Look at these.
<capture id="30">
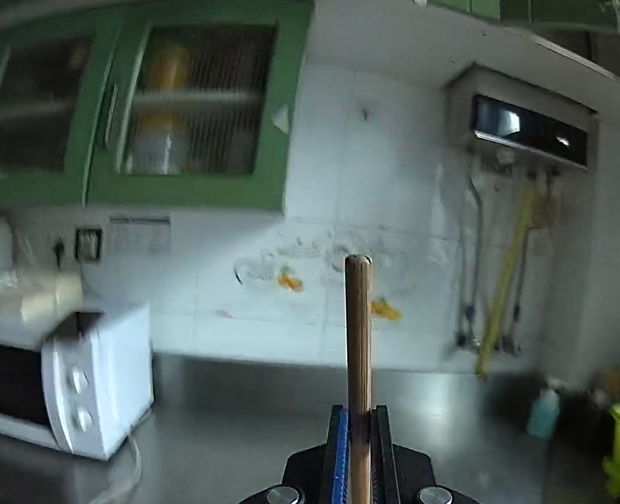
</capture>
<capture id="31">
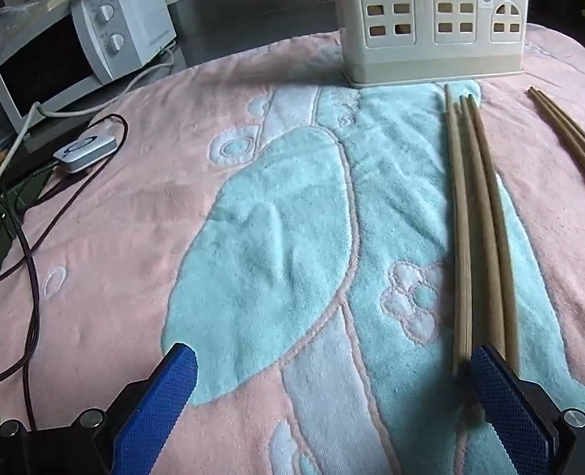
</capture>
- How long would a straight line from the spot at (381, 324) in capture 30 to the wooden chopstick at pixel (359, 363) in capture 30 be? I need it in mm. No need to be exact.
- 923 mm.
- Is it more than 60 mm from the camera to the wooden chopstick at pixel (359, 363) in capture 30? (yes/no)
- Yes.
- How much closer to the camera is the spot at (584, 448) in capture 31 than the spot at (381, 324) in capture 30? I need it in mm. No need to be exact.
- 967 mm.
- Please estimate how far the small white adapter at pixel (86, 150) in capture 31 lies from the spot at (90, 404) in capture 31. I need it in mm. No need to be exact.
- 252 mm.
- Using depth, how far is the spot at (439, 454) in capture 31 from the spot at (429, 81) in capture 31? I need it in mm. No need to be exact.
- 290 mm.
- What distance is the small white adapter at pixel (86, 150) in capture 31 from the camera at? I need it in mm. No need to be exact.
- 286 mm.
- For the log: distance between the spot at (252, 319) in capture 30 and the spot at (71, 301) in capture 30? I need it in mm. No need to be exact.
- 458 mm.
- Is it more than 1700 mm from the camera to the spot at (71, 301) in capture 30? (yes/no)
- No.
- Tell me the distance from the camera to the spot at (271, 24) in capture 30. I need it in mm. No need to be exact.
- 644 mm.
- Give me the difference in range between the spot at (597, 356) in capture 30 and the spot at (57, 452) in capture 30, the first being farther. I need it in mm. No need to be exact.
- 273 mm.
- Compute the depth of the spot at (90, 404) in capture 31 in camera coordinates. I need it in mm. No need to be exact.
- 129 mm.
